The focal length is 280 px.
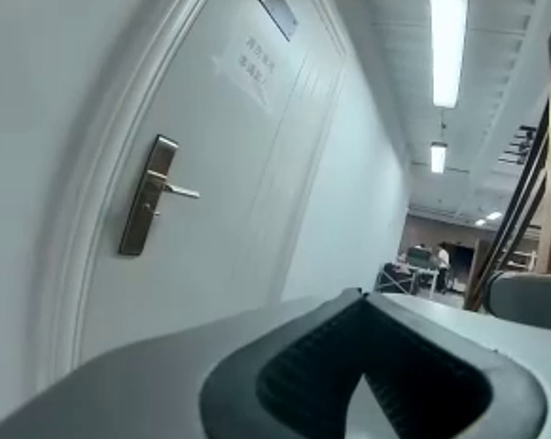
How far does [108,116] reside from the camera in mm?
632

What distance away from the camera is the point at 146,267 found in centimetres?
87.7

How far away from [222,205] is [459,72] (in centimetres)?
161.7

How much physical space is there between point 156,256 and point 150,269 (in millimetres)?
43

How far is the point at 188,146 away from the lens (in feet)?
2.844

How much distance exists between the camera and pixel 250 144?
1.085 meters

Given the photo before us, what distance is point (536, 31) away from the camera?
87.3cm

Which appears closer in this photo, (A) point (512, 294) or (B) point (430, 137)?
(A) point (512, 294)

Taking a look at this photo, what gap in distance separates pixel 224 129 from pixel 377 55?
1.685m

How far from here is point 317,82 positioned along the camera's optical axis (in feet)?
4.318

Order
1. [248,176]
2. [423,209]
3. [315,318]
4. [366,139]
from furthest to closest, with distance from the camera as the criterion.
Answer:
[423,209] > [366,139] > [248,176] > [315,318]

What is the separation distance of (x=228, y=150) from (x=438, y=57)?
1.388m

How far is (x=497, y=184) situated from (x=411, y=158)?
1.398 metres

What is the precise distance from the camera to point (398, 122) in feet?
9.844

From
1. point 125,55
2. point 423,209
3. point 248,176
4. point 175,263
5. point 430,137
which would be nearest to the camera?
point 125,55

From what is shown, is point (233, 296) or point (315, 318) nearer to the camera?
point (315, 318)

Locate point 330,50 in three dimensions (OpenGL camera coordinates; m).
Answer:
(0.251, 0.885, -1.313)

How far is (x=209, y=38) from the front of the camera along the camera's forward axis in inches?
30.43

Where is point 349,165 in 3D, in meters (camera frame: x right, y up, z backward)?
(0.523, 0.384, -1.994)

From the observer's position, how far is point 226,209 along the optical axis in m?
1.087

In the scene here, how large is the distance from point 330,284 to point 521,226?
1.456 metres

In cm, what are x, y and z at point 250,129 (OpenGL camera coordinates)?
(-10.1, 33.1, -105.9)

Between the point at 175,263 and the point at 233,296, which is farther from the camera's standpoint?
the point at 233,296
